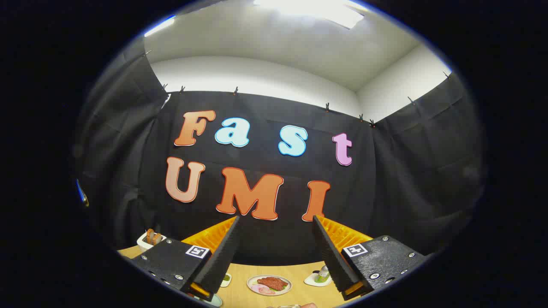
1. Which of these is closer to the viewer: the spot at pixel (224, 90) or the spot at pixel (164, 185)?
The spot at pixel (164, 185).
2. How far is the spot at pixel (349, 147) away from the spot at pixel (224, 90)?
Approximately 118.8 cm.
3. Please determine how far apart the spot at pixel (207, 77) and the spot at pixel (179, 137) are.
Approximately 92.1 cm.
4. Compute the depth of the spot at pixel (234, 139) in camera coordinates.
Approximately 84.8 cm.
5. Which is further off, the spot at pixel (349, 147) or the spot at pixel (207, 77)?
The spot at pixel (207, 77).
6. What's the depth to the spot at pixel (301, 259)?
Approximately 69.2 cm.
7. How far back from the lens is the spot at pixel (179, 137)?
Approximately 79.3 cm.
